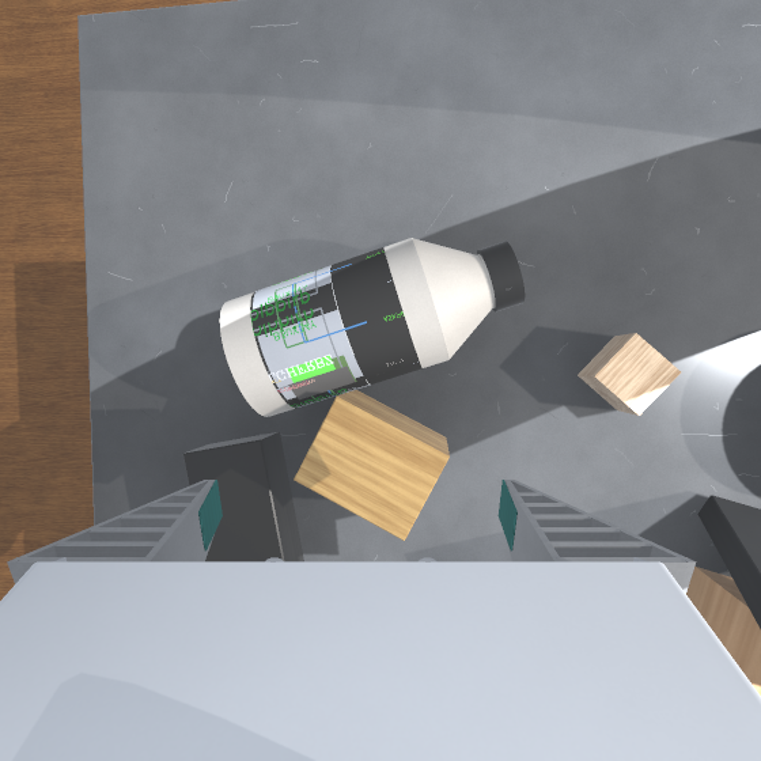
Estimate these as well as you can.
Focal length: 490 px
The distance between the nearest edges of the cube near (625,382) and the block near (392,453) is 7.6 cm.
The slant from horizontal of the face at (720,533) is 90 degrees.
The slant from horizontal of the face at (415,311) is 12 degrees.
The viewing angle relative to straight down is 6 degrees.
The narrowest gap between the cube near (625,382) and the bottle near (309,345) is 4.8 cm.
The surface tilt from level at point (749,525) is 66 degrees.
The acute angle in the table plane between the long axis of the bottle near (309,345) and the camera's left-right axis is 18 degrees.
